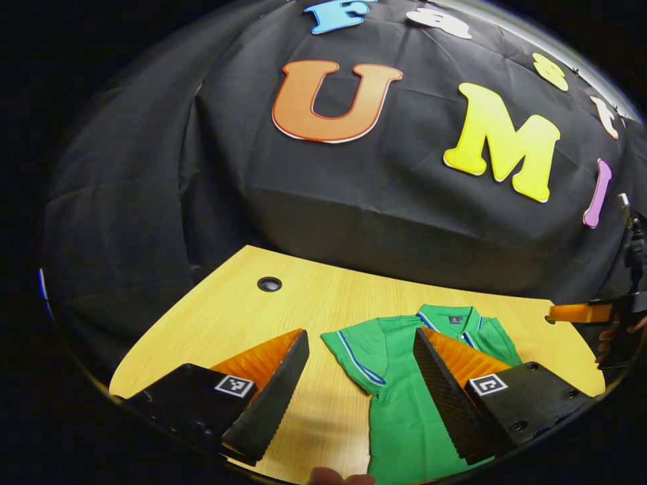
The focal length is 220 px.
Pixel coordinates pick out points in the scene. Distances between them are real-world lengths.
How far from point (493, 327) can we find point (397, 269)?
11.54 inches

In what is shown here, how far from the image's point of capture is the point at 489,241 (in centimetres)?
41.7

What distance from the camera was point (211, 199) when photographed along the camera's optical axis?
0.538 meters

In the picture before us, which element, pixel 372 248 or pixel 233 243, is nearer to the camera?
pixel 372 248

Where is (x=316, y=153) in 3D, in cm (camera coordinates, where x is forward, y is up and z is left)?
(45.8, 23.1, 2.4)

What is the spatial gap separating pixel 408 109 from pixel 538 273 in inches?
26.11

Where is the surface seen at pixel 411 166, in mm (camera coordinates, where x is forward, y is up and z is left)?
(421, 194, -188)

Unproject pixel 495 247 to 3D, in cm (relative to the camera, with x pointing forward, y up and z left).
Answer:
(41.9, -1.3, -43.1)

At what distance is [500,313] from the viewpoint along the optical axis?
0.378 meters

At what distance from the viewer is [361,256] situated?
0.526 meters

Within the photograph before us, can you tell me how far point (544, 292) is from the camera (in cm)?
42.9

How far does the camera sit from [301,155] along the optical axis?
0.465 m

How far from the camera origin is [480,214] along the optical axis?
40.2 cm

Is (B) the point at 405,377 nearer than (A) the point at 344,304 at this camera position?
Yes

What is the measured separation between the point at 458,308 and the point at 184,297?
588 millimetres

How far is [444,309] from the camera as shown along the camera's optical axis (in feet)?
1.308

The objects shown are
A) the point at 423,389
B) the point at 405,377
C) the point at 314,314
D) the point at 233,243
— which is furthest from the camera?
the point at 233,243

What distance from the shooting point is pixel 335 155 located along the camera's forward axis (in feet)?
1.481

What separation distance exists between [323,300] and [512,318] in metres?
0.480

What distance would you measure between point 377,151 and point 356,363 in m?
0.466

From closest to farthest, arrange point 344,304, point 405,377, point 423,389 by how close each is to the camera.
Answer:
point 423,389, point 405,377, point 344,304

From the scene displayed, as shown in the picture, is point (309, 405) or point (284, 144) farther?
point (284, 144)

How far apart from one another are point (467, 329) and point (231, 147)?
0.727 meters
